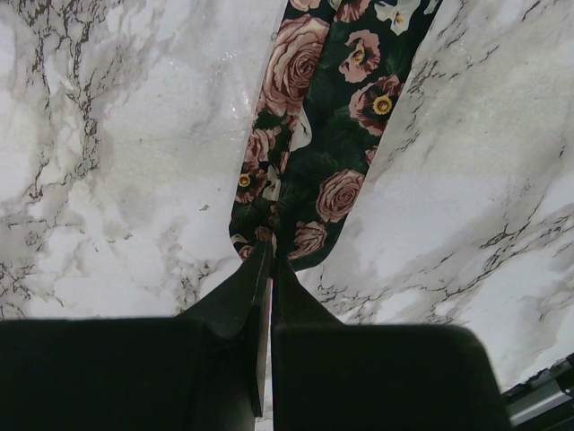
camera proximity the point at (204, 180) vs the point at (314, 184) = The point at (314, 184).
the point at (367, 194) or the point at (239, 60) nearer camera = The point at (239, 60).
estimated depth of the point at (210, 228) = 19.3cm.
depth order the point at (25, 259) vs the point at (273, 63) - farther = The point at (25, 259).
the point at (210, 228) to the point at (367, 194) dist = 8.6cm.
